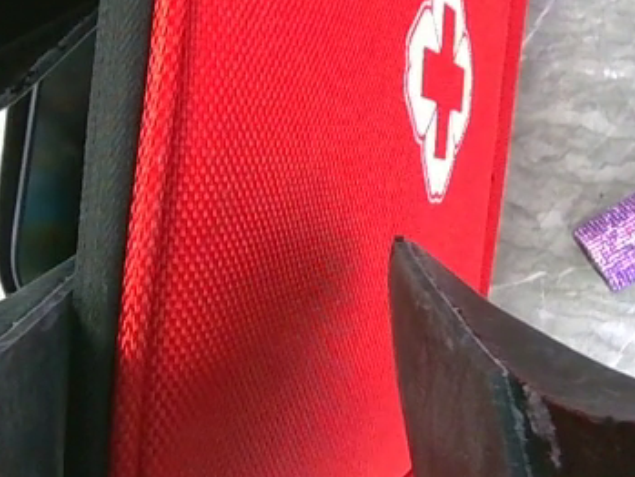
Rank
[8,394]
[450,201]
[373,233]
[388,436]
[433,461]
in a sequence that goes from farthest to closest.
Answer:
[450,201] > [388,436] > [373,233] > [433,461] > [8,394]

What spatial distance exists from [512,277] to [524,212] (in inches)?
1.42

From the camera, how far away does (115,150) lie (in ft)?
0.361

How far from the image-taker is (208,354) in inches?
5.00

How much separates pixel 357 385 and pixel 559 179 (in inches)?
9.58

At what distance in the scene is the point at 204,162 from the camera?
119 mm

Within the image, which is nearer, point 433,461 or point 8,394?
point 8,394

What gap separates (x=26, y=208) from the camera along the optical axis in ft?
0.669

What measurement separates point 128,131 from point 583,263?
1.083ft

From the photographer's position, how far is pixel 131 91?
109mm

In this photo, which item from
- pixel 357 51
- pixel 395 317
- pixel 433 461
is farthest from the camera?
pixel 357 51

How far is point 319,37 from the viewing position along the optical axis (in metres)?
0.147

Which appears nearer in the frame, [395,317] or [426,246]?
[395,317]

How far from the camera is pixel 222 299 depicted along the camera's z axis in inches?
5.07

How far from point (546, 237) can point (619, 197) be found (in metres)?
0.043

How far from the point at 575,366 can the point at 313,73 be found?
0.084m

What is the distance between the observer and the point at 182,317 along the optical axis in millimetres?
119

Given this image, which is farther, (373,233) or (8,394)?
(373,233)

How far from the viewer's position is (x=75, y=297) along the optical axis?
0.366 feet

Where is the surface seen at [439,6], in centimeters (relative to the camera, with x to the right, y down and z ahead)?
(3.7, -7.0, 21.0)

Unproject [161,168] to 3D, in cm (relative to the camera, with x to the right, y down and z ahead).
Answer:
(-2.5, -1.1, 11.1)

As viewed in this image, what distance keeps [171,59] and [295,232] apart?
0.164 ft

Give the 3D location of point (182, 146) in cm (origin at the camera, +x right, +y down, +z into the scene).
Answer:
(-2.2, -1.5, 11.4)
